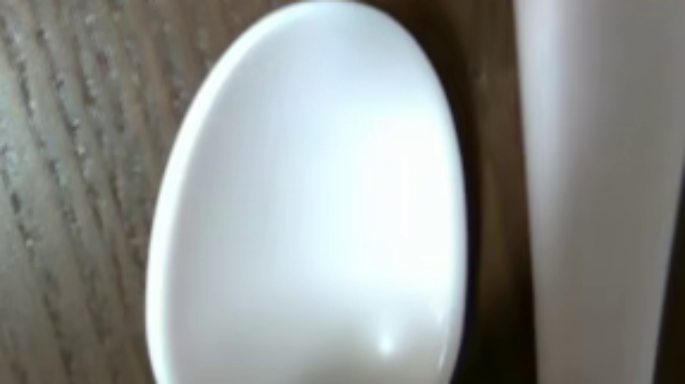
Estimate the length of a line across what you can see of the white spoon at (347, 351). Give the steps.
Real size ≈ 3.3 cm
Endpoints: (151, 351), (457, 351)
Size in pixels = 457 - 151 = 306 px
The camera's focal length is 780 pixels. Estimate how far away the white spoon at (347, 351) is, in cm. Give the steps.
Depth = focal length · real size / size in pixels = 780 · 3.3 / 306 = 8.4 cm
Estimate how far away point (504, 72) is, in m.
0.082
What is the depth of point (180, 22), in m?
0.079
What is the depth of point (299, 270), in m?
0.080
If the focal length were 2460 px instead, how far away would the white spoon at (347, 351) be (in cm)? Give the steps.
Depth = focal length · real size / size in pixels = 2460 · 3.3 / 306 = 26.5 cm
